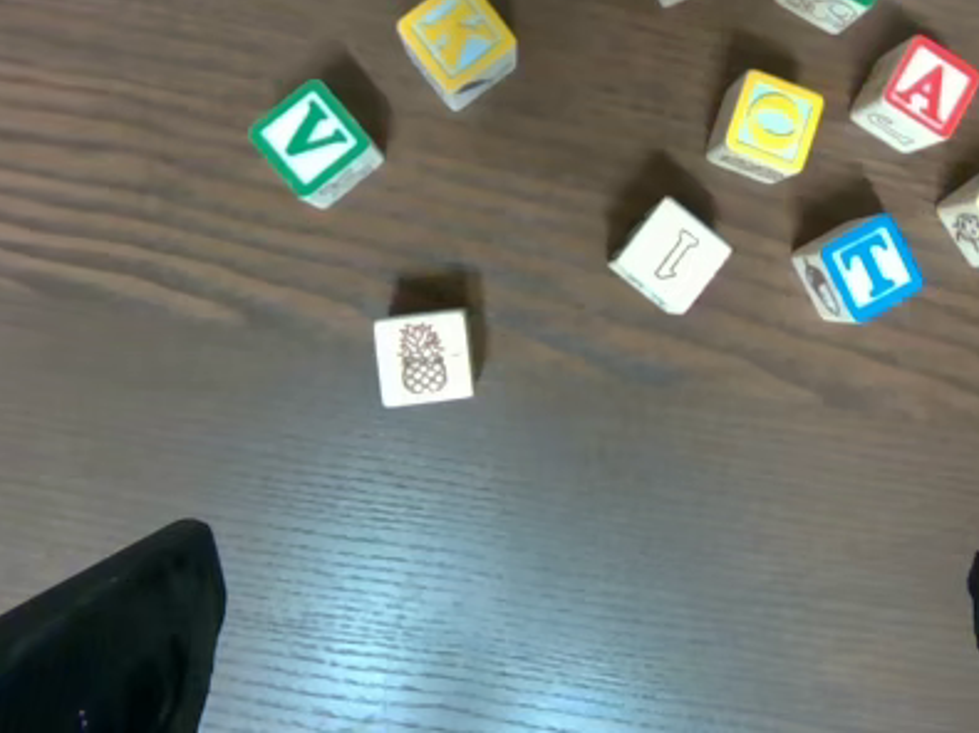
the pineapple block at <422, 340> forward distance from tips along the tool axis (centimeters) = 16
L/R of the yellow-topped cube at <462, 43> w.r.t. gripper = left
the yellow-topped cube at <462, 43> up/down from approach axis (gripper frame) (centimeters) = up 3
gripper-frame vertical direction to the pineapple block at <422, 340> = down
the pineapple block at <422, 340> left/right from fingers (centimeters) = left 6
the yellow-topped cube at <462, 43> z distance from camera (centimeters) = 27
